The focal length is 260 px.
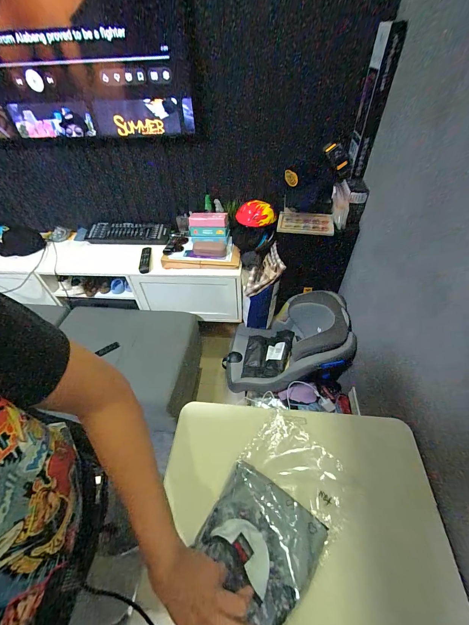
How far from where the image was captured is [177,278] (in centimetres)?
128.2

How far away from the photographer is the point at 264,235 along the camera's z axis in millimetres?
1261

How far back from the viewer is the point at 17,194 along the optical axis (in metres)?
1.394

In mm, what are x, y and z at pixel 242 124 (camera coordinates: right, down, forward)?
(29, -703, 972)

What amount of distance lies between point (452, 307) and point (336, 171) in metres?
0.738

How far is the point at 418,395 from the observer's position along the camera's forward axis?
104.1 centimetres

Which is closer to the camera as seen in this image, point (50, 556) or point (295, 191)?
point (50, 556)

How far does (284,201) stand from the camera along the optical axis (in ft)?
4.254

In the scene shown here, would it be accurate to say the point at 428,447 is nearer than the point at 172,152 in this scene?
Yes

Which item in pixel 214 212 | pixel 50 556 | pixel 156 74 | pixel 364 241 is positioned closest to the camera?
pixel 50 556

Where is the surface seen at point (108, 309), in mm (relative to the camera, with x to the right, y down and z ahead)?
(-707, -17, 1458)

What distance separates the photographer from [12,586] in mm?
256

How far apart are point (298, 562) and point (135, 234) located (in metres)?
1.503

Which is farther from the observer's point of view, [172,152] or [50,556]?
[172,152]

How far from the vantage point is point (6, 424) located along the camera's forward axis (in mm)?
234

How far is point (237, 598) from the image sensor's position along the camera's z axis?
36.7 cm

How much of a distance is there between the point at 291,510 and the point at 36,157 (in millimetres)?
1789

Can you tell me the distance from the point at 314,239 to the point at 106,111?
1.044 metres

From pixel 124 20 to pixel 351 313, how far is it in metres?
1.371

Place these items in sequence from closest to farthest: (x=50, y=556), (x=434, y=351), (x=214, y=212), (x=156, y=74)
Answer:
1. (x=50, y=556)
2. (x=156, y=74)
3. (x=434, y=351)
4. (x=214, y=212)

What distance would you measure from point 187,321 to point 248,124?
94.5 centimetres

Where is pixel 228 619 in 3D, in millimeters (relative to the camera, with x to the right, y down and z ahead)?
(-8, 416, 353)

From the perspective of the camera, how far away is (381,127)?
99.8 cm
